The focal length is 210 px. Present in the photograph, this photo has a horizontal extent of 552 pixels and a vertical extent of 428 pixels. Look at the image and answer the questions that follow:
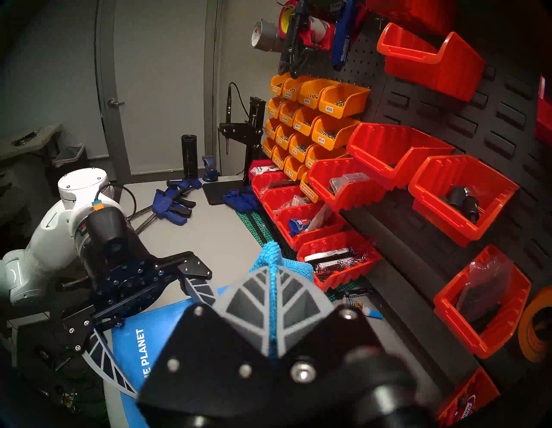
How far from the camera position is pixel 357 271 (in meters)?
0.453

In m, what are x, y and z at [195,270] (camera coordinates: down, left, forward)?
(0.062, 0.082, 0.217)

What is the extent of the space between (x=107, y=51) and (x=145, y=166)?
1.202 m

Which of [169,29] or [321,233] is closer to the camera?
[321,233]

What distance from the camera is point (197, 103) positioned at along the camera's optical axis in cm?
204.9

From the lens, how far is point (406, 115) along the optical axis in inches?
15.13

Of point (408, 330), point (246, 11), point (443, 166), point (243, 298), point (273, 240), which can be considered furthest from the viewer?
point (246, 11)

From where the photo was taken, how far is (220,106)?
1998mm

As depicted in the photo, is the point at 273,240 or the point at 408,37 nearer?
the point at 408,37

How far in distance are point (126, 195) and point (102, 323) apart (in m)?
0.731

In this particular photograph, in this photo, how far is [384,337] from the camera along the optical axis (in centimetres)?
46.0

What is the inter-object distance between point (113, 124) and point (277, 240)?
2.174 m

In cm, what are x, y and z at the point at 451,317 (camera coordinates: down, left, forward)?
(12.8, -21.9, 21.3)

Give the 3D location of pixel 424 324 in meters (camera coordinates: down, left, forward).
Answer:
(0.229, -0.312, 0.375)

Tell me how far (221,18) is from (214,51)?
0.311m

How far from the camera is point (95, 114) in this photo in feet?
5.602

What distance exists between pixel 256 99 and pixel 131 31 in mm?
1808

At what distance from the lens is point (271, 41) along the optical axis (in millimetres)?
593

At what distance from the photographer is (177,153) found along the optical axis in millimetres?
2290

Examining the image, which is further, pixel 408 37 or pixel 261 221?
pixel 261 221

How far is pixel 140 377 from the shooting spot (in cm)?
15.2

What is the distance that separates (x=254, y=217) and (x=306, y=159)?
289 mm

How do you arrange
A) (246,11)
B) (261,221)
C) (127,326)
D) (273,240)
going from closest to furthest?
1. (127,326)
2. (273,240)
3. (261,221)
4. (246,11)
